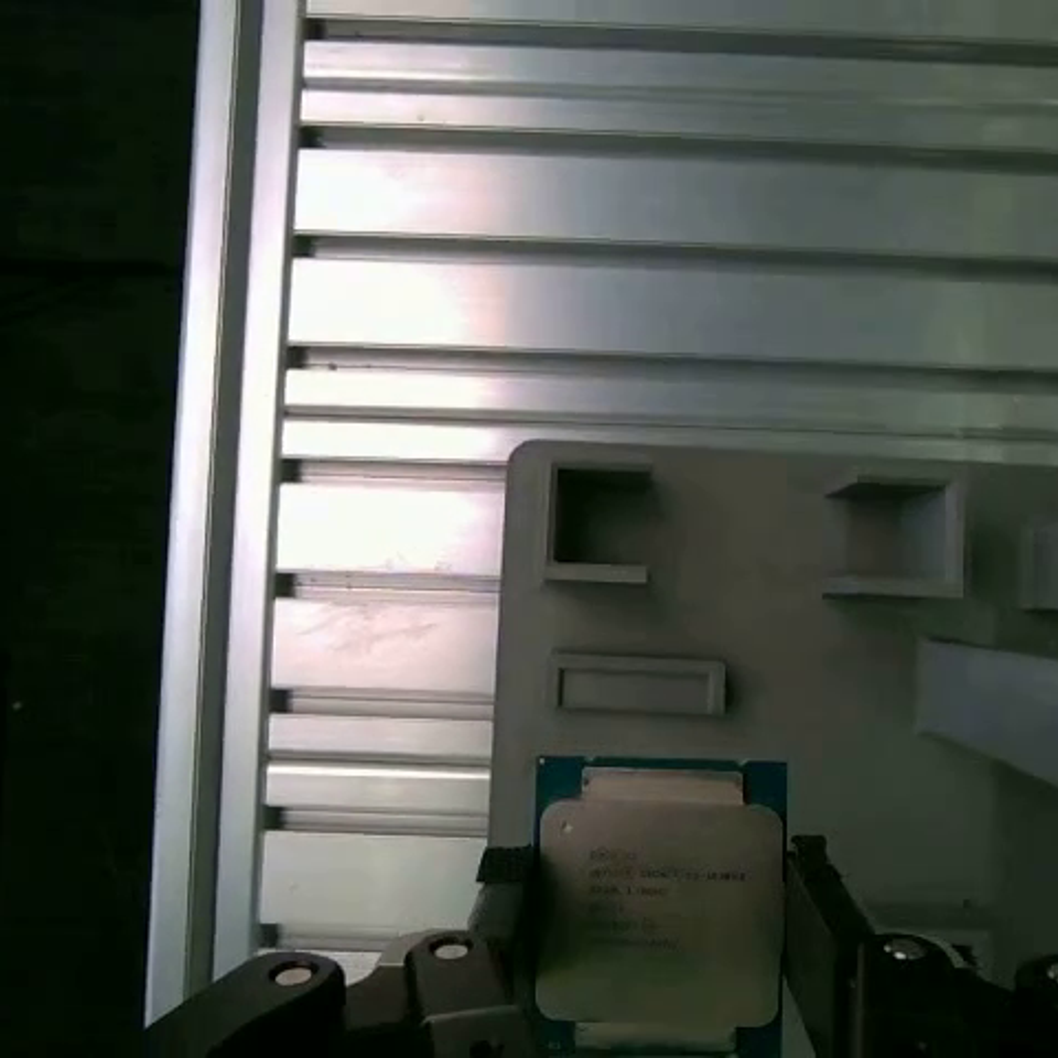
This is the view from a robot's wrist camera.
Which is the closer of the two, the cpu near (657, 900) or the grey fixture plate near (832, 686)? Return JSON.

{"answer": "cpu"}

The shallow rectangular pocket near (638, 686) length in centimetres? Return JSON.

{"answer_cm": 5.5}

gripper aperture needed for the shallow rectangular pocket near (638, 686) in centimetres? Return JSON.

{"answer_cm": 1.8}

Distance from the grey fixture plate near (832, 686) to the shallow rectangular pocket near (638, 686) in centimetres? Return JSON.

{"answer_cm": 6.7}

